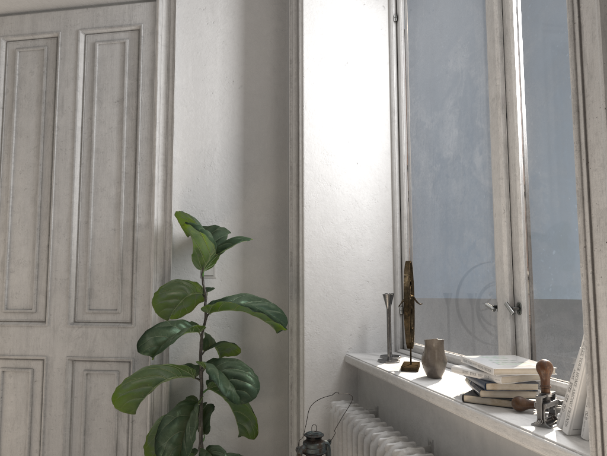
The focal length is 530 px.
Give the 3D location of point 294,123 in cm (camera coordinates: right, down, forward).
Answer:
(-5, -55, 266)

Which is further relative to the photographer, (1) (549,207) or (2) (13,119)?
(2) (13,119)

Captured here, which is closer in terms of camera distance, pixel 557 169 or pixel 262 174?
pixel 557 169

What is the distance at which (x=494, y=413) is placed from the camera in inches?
53.7

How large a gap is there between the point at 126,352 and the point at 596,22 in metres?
2.52

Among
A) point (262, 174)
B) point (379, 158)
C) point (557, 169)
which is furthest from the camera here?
point (262, 174)

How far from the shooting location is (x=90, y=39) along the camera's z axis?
292 centimetres

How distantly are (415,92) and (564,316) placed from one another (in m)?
1.37

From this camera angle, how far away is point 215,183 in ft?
9.24

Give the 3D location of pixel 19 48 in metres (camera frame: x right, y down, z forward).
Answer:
(-1.61, -1.04, 2.98)

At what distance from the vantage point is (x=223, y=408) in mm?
2719

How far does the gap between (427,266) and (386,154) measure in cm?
64

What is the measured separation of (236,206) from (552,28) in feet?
5.68

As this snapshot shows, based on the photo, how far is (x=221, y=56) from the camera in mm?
2889

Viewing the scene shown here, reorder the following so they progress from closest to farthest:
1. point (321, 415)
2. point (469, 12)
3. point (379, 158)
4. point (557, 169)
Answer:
point (557, 169) → point (469, 12) → point (321, 415) → point (379, 158)

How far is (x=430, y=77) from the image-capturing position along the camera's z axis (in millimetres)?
2375

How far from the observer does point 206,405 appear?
2.51m

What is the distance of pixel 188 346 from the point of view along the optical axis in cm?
271

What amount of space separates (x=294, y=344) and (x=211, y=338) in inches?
15.6

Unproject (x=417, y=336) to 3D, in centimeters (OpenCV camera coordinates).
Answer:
(53, 48, 245)

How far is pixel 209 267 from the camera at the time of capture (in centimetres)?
242

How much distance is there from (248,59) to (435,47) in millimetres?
1085

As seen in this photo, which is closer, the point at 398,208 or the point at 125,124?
the point at 398,208
